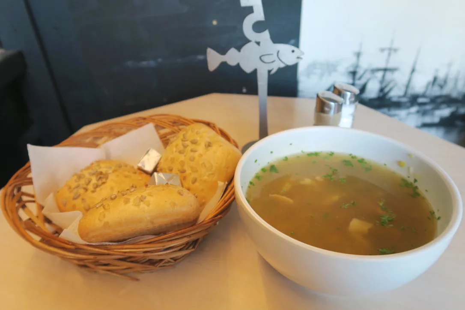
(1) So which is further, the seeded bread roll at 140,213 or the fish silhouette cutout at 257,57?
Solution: The fish silhouette cutout, it's more distant.
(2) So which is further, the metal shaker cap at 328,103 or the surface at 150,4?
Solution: The surface at 150,4, it's more distant.
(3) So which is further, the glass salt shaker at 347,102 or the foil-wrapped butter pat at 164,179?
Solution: The glass salt shaker, it's more distant.
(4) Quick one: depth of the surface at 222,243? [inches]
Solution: Close to 16.3 inches.
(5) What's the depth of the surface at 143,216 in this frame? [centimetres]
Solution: Approximately 34.9 centimetres.
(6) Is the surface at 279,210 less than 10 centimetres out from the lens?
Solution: No
